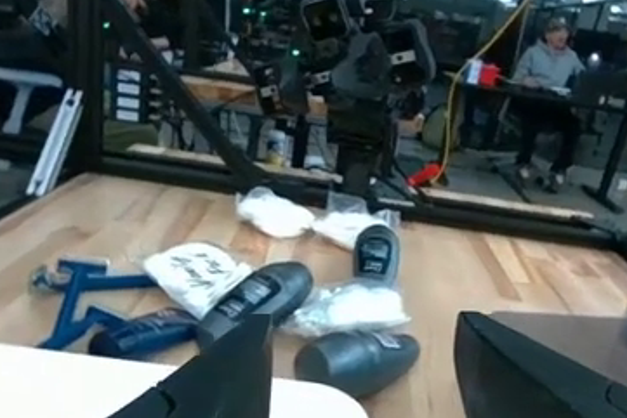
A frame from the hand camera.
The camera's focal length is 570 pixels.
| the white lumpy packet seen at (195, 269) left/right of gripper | Left |
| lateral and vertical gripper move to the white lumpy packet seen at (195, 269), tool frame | Left: 11.5 cm, down: 12.5 cm |
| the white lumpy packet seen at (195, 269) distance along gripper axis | 33.5 cm |
